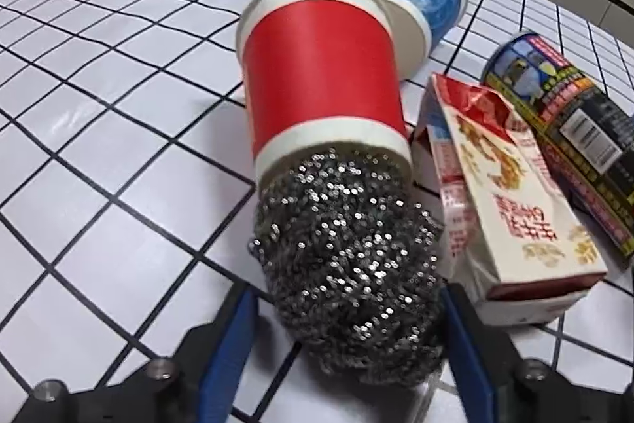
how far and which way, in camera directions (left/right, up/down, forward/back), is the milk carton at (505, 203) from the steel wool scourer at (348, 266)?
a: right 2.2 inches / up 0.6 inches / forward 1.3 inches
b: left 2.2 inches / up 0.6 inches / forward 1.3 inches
a
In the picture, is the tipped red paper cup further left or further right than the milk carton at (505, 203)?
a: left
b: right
a
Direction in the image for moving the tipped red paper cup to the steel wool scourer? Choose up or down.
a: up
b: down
b
